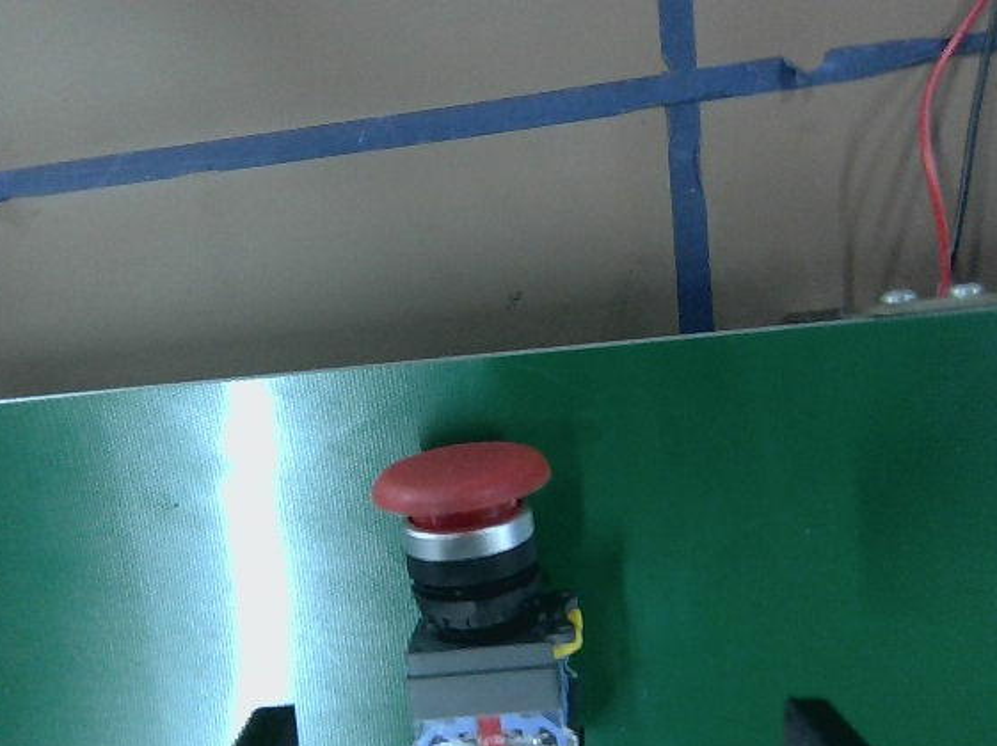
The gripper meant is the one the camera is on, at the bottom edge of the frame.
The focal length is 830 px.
Query: How far across, left or right, is the red-capped button at pixel [461, 487] from the jaws in cm?
Result: Approximately 1.5cm left.
Query: How far ahead along the tool axis is the red-capped button at pixel [461, 487] from the TCP in cm?
Result: 2.2cm ahead.
Query: In the wrist camera image, does the gripper need to move up or down to point straight at the red-capped button at pixel [461, 487]?
Result: Up, in the camera frame.
